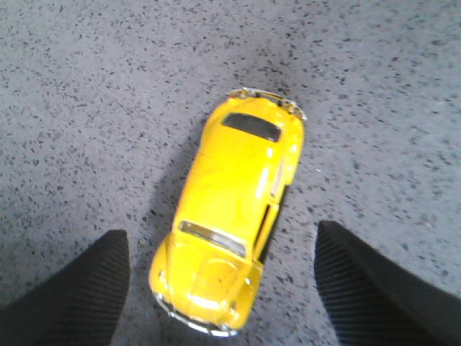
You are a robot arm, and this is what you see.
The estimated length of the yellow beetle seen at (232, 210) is 12.0 cm.
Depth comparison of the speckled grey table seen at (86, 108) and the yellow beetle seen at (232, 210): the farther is the speckled grey table.
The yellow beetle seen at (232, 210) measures 4.3 cm across.
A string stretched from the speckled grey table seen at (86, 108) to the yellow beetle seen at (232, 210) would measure 11.6 cm.
